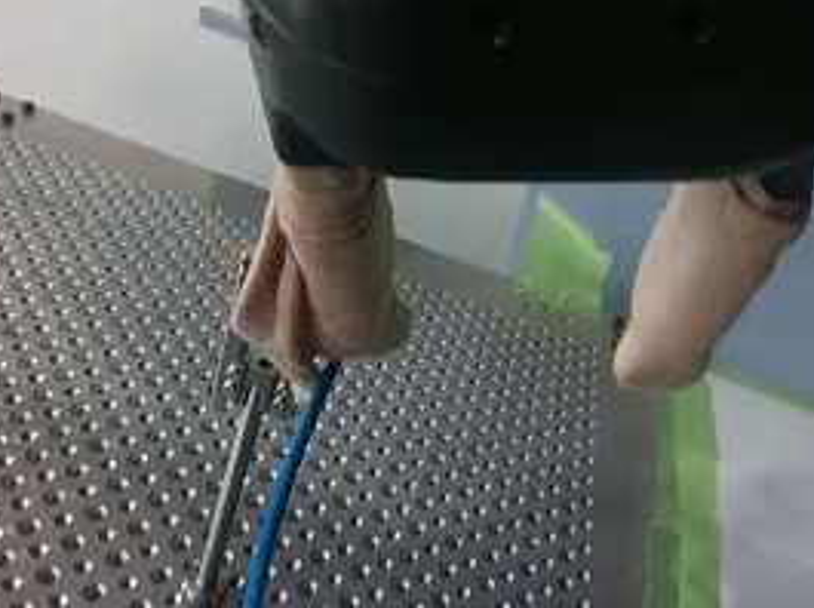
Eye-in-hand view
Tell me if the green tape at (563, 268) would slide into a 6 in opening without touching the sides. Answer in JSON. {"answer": true}
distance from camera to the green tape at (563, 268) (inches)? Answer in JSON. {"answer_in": 31.1}
